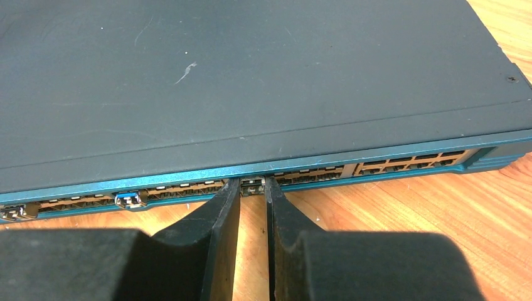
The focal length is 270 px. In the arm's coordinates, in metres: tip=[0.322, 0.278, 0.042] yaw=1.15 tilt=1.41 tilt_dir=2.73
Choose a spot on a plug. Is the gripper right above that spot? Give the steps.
Plug: at (252, 185)
Going straight down, the gripper lands at: (252, 184)
Offset right in the picture ≈ -0.001 m
Offset up in the picture ≈ 0.001 m
Picture right, in the arm's axes = (cos(yaw), sin(yaw)) = (cos(1.15), sin(1.15)) = (0.408, 0.913)
Picture up, in the arm's axes = (-sin(yaw), cos(yaw)) = (-0.913, 0.408)
Move = offset right × picture right + offset up × picture up = -0.001 × (0.408, 0.913) + 0.001 × (-0.913, 0.408) = (-0.001, -0.001) m
Target = tip + move = (0.322, 0.278) + (-0.001, -0.001) = (0.321, 0.277) m
Length of the move = √((-0.001)² + (-0.001)²) = 0.001 m
Lined up (within 0.02 m)? 0.001 < 0.02, so yes
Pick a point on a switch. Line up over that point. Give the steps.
Switch: at (251, 81)
Going straight down, the gripper lands at: (252, 184)
Offset right in the picture ≈ 0.000 m
Offset up in the picture ≈ 0.058 m
Picture right, in the arm's axes = (cos(yaw), sin(yaw)) = (cos(1.15), sin(1.15)) = (0.408, 0.913)
Picture up, in the arm's axes = (-sin(yaw), cos(yaw)) = (-0.913, 0.408)
Move = offset right × picture right + offset up × picture up = 0.000 × (0.408, 0.913) + 0.058 × (-0.913, 0.408) = (-0.053, 0.024) m
Target = tip + move = (0.322, 0.278) + (-0.053, 0.024) = (0.269, 0.302) m
Length of the move = √((-0.053)² + 0.024²) = 0.058 m
Already lined up (within 0.02 m)? 0.058 ≥ 0.02, so no
